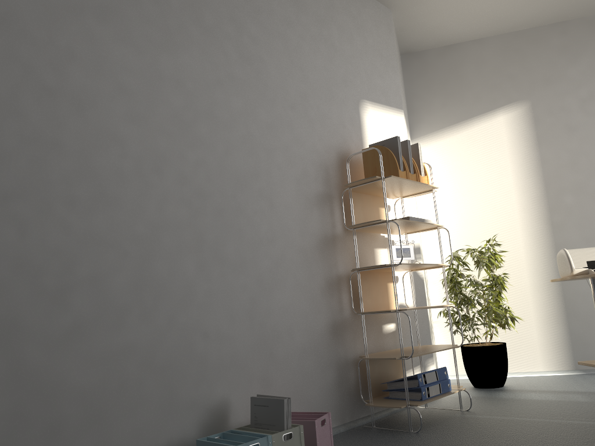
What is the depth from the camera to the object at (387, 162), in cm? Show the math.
Edge pixels: (363, 171), (406, 171)
Real size parallel to the image plane ≈ 26.0 cm
Size in the image = 406 - 363 = 43 px
Focal length ≈ 520 px
Depth = focal length · real size / size in the image = 520 · 26.0 / 43 = 314.4 cm
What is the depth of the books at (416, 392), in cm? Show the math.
Edge pixels: (387, 398), (450, 386)
Real size parallel to the image plane ≈ 37.3 cm
Size in the image = √((450 - 387)² + (398 - 386)²) = 64 px
Depth = focal length · real size / size in the image = 520 · 37.3 / 64 = 303.1 cm
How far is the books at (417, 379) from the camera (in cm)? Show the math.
Edge pixels: (387, 389), (447, 373)
Real size parallel to the image plane ≈ 36.3 cm
Size in the image = √((447 - 387)² + (389 - 373)²) = 62 px
Depth = focal length · real size / size in the image = 520 · 36.3 / 62 = 304.5 cm
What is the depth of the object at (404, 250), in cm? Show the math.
Edge pixels: (391, 252), (420, 252)
Real size parallel to the image plane ≈ 17.4 cm
Size in the image = 420 - 391 = 29 px
Depth = focal length · real size / size in the image = 520 · 17.4 / 29 = 312.0 cm
